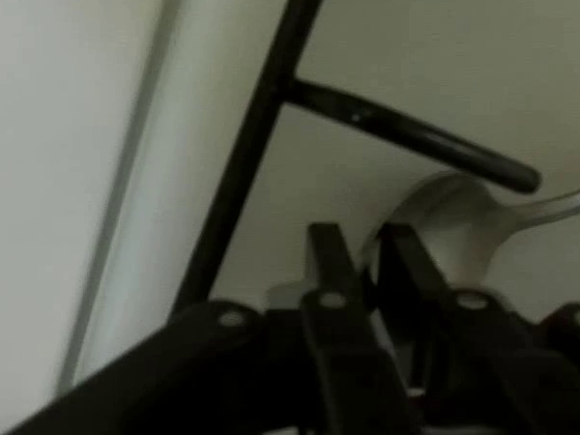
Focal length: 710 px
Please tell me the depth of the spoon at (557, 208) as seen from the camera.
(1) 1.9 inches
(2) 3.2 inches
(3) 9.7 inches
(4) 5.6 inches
3
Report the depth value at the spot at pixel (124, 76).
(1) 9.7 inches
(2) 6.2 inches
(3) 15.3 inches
2
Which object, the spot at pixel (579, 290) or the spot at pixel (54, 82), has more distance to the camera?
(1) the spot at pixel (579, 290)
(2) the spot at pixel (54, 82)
1
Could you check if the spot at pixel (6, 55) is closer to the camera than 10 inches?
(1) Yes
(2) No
1
